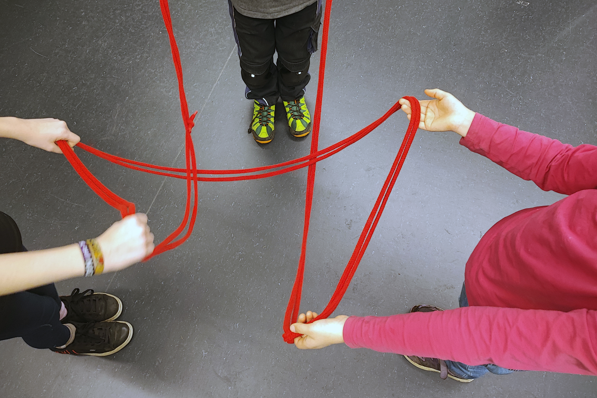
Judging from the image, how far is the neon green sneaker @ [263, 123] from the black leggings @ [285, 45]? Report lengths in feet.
approximately 1.3 ft

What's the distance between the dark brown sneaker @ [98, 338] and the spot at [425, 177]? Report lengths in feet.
approximately 4.0 ft

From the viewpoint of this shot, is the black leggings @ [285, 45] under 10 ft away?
yep

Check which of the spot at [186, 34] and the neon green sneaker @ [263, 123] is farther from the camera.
the spot at [186, 34]

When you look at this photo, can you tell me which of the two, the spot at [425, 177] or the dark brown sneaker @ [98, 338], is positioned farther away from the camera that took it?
the spot at [425, 177]

